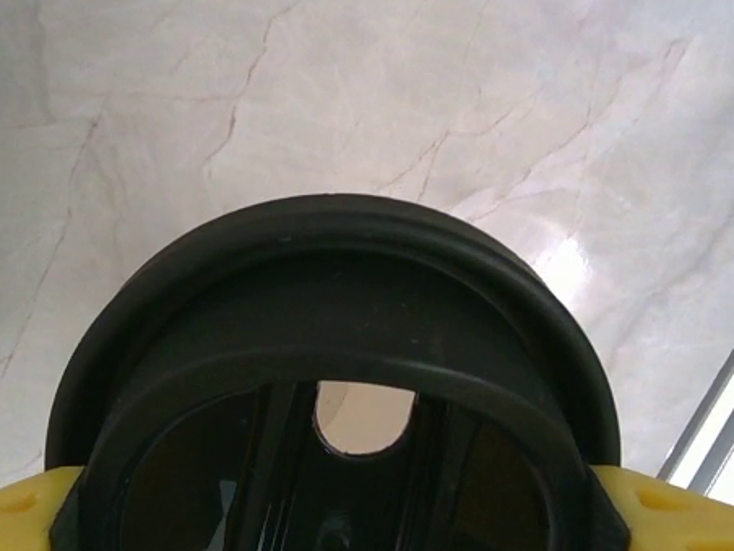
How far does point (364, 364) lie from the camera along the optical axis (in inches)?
2.85

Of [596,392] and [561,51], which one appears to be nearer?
[596,392]

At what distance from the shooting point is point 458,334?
3.22 inches

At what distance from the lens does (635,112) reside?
284 millimetres

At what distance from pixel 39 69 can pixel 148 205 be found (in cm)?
6.8

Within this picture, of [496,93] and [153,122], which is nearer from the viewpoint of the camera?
[153,122]

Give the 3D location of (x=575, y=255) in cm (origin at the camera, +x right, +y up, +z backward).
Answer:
(8.9, 0.8, -27.9)

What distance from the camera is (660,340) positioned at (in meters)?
0.285

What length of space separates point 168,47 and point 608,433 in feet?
0.728

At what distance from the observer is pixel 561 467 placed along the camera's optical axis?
81 millimetres

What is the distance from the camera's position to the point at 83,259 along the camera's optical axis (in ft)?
0.798

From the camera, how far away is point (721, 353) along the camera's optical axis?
11.43 inches

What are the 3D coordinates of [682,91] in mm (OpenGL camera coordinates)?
(140, 82, -288)

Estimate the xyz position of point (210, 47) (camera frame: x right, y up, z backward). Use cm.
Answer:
(-6.3, 9.2, -25.2)

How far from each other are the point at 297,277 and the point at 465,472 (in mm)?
34

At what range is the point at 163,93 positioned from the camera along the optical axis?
0.816 ft

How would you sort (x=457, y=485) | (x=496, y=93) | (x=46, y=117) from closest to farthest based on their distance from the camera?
(x=457, y=485)
(x=46, y=117)
(x=496, y=93)

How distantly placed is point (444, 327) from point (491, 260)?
0.015 metres

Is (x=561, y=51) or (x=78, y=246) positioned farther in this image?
(x=561, y=51)

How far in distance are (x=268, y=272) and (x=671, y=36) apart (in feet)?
0.887

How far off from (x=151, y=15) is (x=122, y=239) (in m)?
0.090

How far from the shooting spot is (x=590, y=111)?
0.280 metres

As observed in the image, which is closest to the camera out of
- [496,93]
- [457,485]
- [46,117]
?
[457,485]
